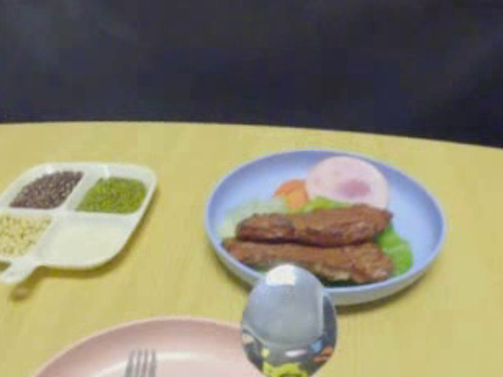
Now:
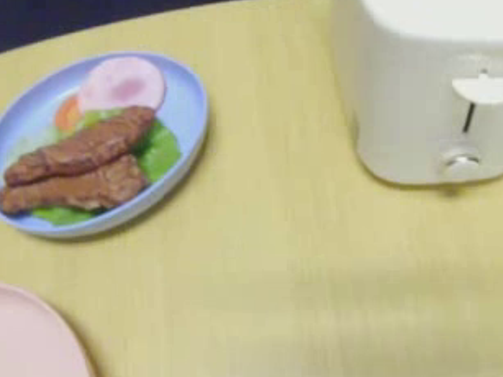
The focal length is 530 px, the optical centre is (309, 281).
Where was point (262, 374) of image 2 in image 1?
out of view
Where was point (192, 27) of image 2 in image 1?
[398, 152]
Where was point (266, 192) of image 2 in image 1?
[488, 307]
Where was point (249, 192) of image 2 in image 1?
[473, 304]
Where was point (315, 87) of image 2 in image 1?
out of view
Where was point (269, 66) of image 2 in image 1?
[478, 202]
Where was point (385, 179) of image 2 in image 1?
out of view
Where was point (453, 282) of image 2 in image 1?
out of view
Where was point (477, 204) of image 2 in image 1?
out of view
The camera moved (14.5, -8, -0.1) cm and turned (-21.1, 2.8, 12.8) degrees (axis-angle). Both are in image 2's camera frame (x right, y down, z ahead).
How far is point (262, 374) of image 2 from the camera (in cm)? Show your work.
In image 1: out of view, so can't triangulate
Estimated depth: about 33.2 cm
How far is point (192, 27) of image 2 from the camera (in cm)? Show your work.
In image 1: (398, 152)
Lens distortion: too large to triangulate
Estimated depth: about 49.7 cm
